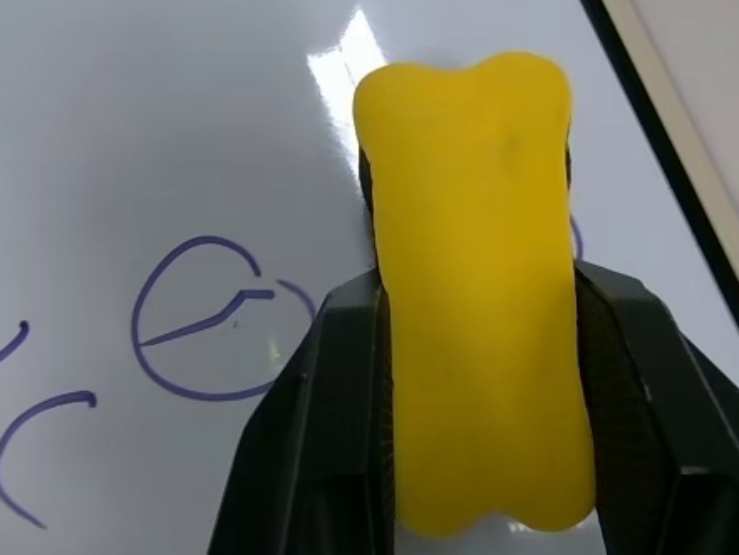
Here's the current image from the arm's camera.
<question>how much further is the point at 67,10 than the eraser at 473,285 from the cam</question>
<answer>The point at 67,10 is farther by 5 cm.</answer>
<question>What is the depth value of the crossed circle at 206,322?</question>
<answer>Roughly 13 cm.</answer>
<question>What's the camera depth reading for the point at 103,146?</question>
<answer>Somewhere near 13 cm.</answer>
<question>Is the point at 428,344 less than 17 cm from the camera?</question>
<answer>Yes.</answer>
<question>For this image, determine the depth of the point at 423,282.</question>
<answer>It's 9 cm away.</answer>
<question>What distance separates the crossed circle at 206,322 from the eraser at 473,285?</question>
<answer>Close to 6 cm.</answer>
